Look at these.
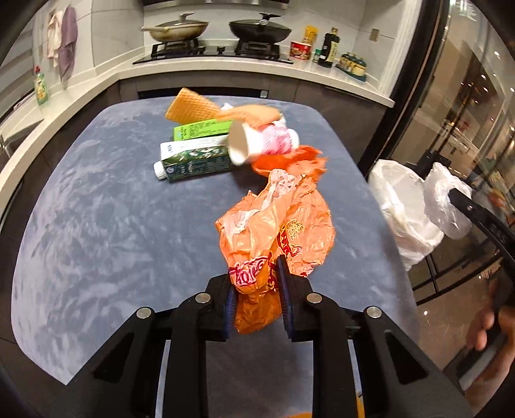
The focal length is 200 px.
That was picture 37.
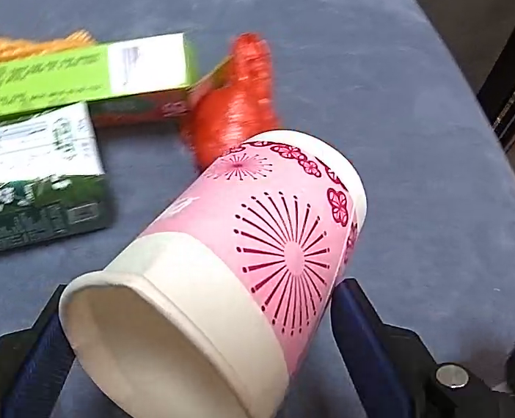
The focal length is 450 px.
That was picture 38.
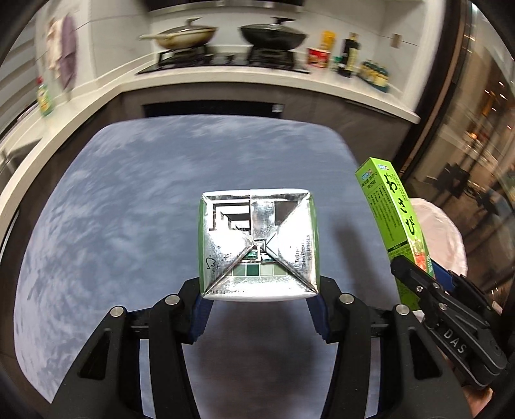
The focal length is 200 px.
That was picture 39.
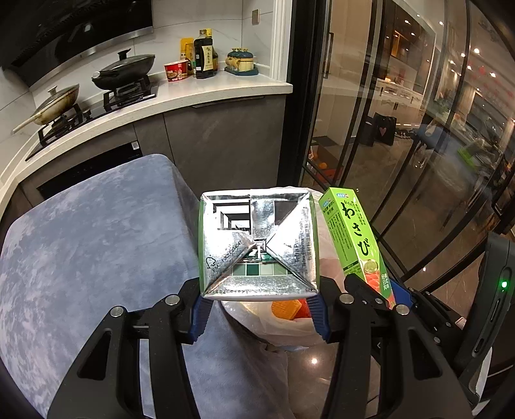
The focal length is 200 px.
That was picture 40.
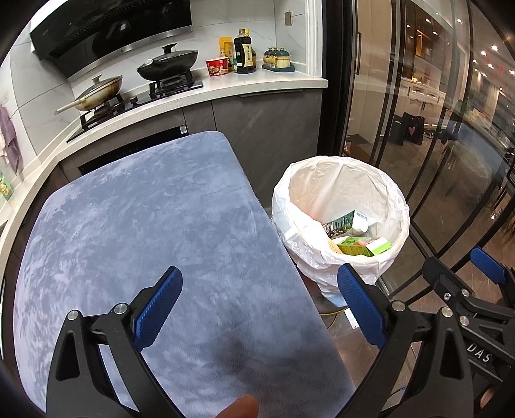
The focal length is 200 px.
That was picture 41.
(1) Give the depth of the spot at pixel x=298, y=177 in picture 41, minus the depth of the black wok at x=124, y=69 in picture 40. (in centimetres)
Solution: -11.0 cm.
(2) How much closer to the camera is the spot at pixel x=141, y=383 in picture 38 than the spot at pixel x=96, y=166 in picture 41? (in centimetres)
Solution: 55.7 cm.
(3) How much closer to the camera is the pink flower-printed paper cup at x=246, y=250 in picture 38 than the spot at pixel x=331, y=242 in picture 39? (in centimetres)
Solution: 17.2 cm.
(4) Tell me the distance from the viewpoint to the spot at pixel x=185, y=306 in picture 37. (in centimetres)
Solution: About 7.0 cm.
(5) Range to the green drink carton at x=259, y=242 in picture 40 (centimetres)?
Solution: About 8.1 cm.
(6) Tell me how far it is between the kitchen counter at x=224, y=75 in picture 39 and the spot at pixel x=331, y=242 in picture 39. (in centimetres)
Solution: About 64.3 cm.
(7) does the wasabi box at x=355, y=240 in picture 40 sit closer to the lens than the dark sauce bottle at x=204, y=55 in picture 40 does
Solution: Yep.
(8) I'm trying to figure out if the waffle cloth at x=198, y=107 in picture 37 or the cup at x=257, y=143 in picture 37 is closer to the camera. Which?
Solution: The cup.
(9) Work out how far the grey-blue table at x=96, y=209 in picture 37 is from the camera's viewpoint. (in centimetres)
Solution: About 22.8 cm.
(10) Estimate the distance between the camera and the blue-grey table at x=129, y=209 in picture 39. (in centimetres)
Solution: About 26.1 cm.
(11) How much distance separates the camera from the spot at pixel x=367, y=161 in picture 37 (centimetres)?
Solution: About 103.4 cm.
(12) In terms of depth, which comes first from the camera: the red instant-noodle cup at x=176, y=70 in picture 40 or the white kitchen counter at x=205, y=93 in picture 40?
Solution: The white kitchen counter.
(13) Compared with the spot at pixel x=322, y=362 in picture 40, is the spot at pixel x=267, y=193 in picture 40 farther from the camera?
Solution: Nope.
